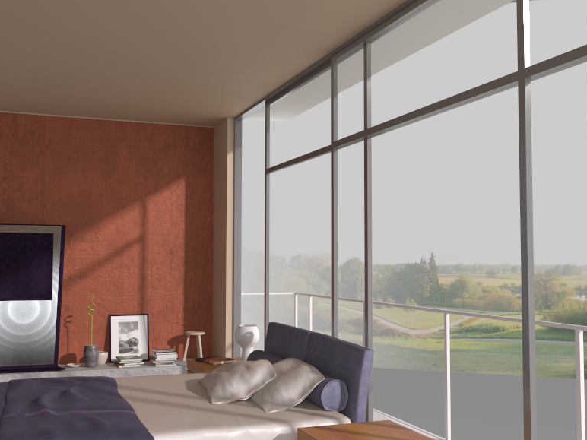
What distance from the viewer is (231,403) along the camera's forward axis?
4215 mm

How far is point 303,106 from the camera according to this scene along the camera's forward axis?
24.4 ft

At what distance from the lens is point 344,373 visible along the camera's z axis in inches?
164

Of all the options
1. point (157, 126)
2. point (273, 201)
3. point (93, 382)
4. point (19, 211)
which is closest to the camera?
point (93, 382)

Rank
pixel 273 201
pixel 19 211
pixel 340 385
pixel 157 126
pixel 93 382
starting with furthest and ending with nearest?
pixel 273 201 > pixel 157 126 > pixel 19 211 > pixel 93 382 > pixel 340 385

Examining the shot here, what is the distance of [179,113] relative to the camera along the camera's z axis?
305 inches

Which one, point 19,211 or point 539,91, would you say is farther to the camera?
point 539,91

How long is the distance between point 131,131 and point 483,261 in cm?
1755

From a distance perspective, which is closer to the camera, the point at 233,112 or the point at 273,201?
the point at 233,112

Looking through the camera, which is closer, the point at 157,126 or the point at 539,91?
the point at 157,126

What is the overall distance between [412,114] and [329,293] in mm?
20779

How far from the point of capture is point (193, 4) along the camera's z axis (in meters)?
4.45

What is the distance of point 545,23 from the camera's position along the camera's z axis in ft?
76.0

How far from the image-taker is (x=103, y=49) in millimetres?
5372

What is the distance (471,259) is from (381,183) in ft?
13.5

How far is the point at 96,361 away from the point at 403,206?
18.0m

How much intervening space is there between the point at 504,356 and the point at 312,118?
10.9 m

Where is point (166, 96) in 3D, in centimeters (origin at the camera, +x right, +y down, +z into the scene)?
(-131, -128, 692)

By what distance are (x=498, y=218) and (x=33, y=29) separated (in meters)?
20.4

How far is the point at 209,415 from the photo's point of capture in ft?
12.7

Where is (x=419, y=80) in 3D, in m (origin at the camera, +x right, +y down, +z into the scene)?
(4.49, -5.00, 24.32)

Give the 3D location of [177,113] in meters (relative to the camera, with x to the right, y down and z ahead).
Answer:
(-1.34, -1.23, 7.75)

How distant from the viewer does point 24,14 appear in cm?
460
